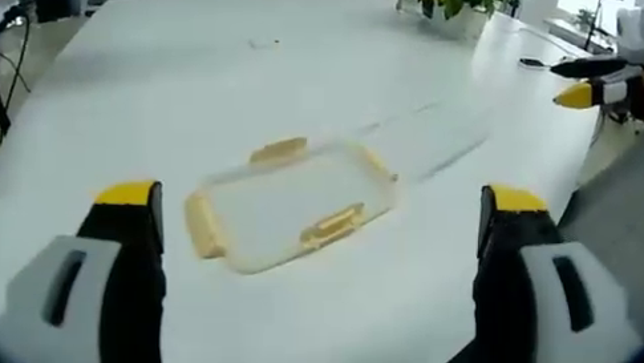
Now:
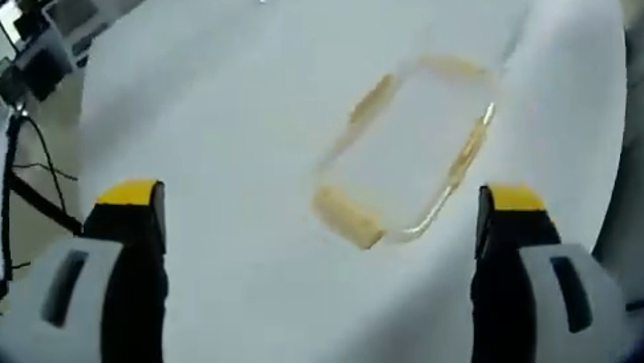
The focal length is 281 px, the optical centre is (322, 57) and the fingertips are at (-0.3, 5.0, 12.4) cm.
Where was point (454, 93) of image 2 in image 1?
[354, 183]
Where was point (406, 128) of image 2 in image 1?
[294, 188]
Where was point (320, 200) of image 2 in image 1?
[189, 202]
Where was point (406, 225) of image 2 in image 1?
[245, 260]
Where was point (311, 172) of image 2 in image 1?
[201, 182]
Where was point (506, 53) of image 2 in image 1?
[426, 175]
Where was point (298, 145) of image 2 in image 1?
[203, 158]
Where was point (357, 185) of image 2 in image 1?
[226, 208]
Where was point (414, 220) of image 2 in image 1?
[253, 260]
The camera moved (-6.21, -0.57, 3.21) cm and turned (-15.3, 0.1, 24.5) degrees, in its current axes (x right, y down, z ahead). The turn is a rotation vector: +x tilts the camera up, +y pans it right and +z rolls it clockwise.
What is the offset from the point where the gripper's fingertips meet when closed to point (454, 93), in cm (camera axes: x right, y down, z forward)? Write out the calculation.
In image 1: (354, 183)
Lens distortion: too large to triangulate
Depth: about 25.5 cm
Right of the camera: about 13.1 cm
Down from the camera: about 3.6 cm
From the fingertips = (right, down, depth) - fingertips = (13.1, 3.6, 25.5) - (-0.3, 5.0, 12.4) = (13.4, -1.4, 13.1) cm
Between the fingers? no
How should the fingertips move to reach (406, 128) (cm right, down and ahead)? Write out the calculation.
In image 1: (294, 188)
Lens distortion: small
Corrected for the turn = (294, 188) rotated by (15.3, -0.1, -24.5) degrees = (333, 107)
Parallax in x = 333 - 406 = -73 px
Pixels from centre = 333 - 322 = 11 px
Depth = (focal length * move right - pixels from centre * move ahead) / parallax = (281 * (-6.21) - 11 * 3.21) / (-73) = (-1745.01 - 35.31) / (-73) = -1780.32 / (-73) = 24.4 cm
Right of the camera: about 7.8 cm
Down from the camera: about 6.5 cm
From the fingertips = (right, down, depth) - fingertips = (7.8, 6.5, 24.4) - (-0.3, 5.0, 12.4) = (8.1, 1.5, 12.0) cm
Between the fingers? no
